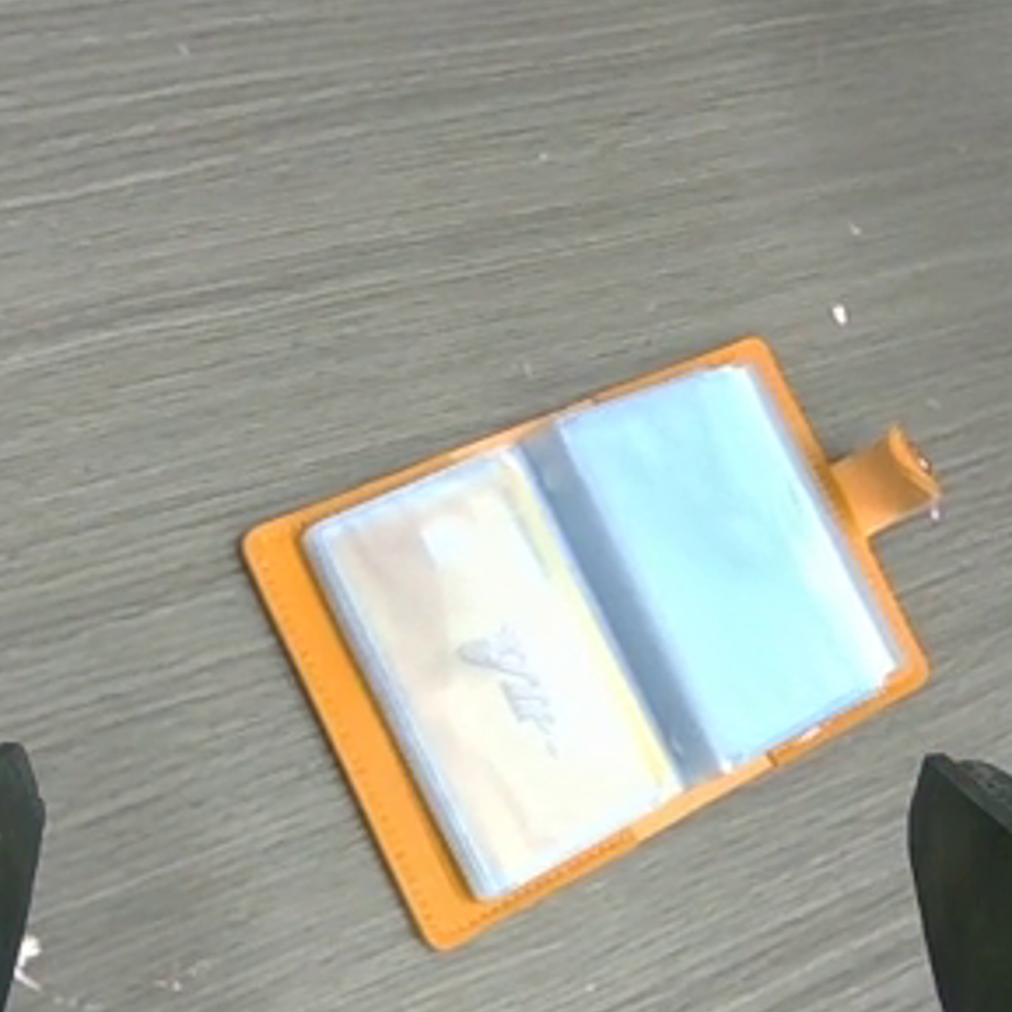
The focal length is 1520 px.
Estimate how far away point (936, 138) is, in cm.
46.2
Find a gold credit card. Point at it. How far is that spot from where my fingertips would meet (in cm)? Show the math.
Where the fingertips would meet: pixel (465, 778), depth ≈ 14.9 cm
Gold credit card: pixel (449, 579), depth ≈ 35.5 cm
Forward = object depth − fingertip depth = 35.5 − 14.9 = 20.6 cm
Right of the fingertips ≈ -0.8 cm
Down from the fingertips ≈ -2.1 cm
Total distance = √(forward² + right² + down²) = √(20.6² + (-0.8)² + (-2.1)²) = 20.7 cm
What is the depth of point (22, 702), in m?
0.319
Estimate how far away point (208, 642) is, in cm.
33.7
